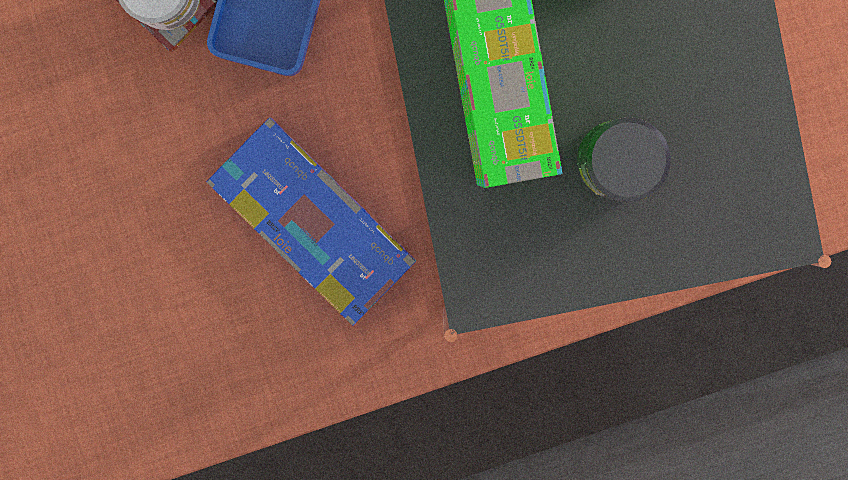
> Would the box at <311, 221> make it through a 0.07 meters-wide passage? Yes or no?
No.
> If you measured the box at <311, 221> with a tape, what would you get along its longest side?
0.20 meters.
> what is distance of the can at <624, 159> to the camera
1.86 meters.
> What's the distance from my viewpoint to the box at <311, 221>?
2.28 meters.
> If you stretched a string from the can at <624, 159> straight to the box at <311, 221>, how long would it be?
0.50 meters.
